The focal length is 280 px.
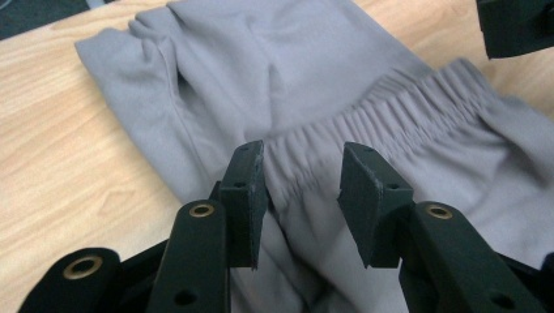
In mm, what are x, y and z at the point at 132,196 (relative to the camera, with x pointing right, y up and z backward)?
(-83, -23, -163)

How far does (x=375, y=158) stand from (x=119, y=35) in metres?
0.177

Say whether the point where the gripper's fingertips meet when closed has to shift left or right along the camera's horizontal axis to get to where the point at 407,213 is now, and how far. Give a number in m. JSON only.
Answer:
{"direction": "right", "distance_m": 0.025}

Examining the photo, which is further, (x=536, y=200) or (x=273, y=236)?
(x=536, y=200)

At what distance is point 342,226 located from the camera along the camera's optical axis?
0.130 m

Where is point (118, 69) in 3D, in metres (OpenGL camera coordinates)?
(-0.095, 0.052, -0.168)

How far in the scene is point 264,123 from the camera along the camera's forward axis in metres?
0.166

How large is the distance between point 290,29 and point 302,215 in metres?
0.147

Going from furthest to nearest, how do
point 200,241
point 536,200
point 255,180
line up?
point 536,200, point 255,180, point 200,241

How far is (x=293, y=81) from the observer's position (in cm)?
19.5

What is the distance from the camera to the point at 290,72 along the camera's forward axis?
7.82 inches

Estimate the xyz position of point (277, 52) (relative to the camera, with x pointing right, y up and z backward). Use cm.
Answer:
(0.0, 7.5, -20.4)

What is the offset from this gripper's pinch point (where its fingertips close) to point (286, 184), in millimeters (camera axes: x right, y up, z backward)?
(-4, -8, -40)

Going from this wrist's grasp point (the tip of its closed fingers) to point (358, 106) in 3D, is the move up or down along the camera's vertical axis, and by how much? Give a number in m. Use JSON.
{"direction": "up", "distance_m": 0.040}

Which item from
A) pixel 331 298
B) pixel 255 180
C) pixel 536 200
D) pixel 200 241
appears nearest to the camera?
pixel 200 241

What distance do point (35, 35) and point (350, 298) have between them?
305mm

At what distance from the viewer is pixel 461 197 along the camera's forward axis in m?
0.152

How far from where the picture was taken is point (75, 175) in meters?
0.170

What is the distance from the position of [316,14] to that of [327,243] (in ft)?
0.594

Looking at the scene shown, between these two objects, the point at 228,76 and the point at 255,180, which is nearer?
the point at 255,180

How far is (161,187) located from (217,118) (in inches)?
2.07

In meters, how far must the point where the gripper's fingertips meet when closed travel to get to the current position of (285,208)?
0.039

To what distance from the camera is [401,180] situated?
78mm

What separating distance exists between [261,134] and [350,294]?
0.094 meters

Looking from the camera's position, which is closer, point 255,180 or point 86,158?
point 255,180

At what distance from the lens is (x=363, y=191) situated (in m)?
0.086

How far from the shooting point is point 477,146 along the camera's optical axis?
6.58 inches
